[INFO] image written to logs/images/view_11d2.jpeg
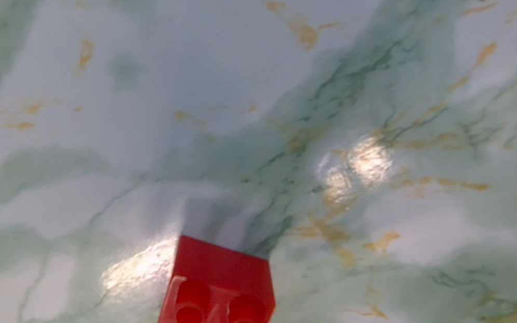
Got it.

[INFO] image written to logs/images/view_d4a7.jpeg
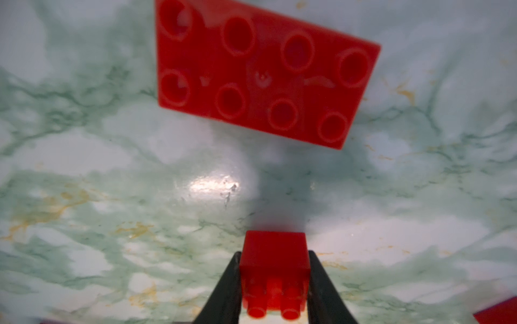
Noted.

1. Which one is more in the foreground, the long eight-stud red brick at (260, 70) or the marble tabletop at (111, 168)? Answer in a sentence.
Of the marble tabletop at (111, 168) and the long eight-stud red brick at (260, 70), the one nearer the lens is the long eight-stud red brick.
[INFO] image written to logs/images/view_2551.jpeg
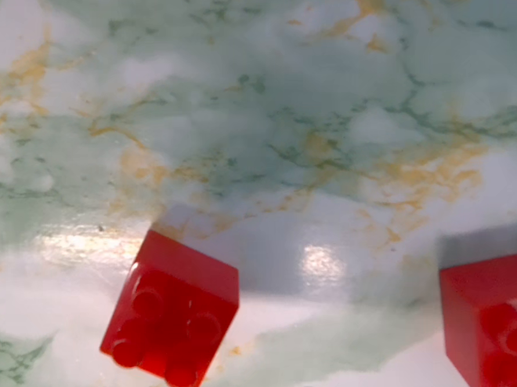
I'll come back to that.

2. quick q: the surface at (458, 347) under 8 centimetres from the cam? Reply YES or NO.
NO
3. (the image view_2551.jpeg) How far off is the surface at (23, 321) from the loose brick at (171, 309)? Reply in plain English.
Straight-line distance, the loose brick at (171, 309) to the surface at (23, 321): 6.3 centimetres.
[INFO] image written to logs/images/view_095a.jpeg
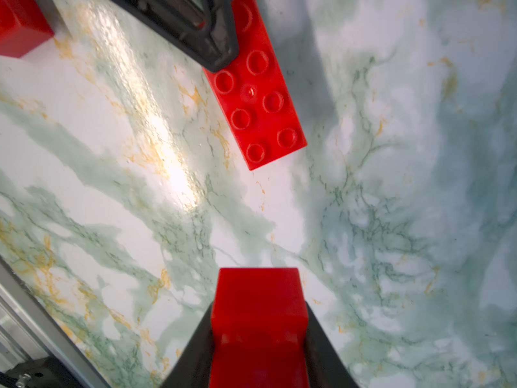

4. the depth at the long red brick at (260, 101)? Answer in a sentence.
Measured from the camera, the long red brick at (260, 101) is 9.5 centimetres away.
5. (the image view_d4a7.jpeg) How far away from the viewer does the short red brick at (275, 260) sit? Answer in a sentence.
The camera sees the short red brick at (275, 260) at a depth of 8.0 centimetres.
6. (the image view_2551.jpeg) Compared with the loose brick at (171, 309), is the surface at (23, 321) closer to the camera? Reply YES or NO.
NO
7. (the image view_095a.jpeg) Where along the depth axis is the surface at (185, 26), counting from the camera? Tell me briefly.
The camera depth at the surface at (185, 26) is 7.7 centimetres.
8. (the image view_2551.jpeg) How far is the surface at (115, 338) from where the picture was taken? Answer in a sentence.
In camera coordinates, the surface at (115, 338) has a depth of 10.2 centimetres.
